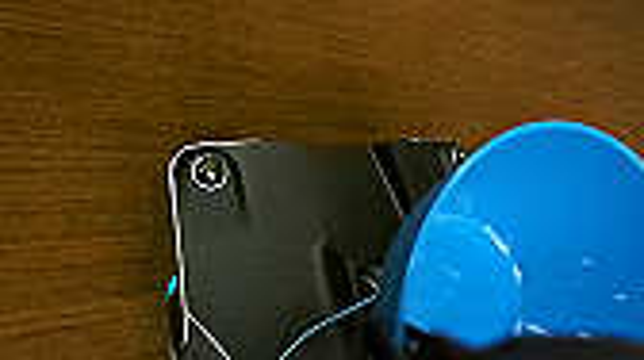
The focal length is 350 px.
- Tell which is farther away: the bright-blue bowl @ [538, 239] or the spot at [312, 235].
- The spot at [312, 235].
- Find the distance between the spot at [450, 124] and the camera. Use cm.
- 105.5 cm.
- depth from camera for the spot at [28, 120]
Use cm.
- 74.4 cm.
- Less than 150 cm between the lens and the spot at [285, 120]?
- Yes.
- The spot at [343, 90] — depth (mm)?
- 949 mm.
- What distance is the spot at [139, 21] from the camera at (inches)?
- 34.2 in.
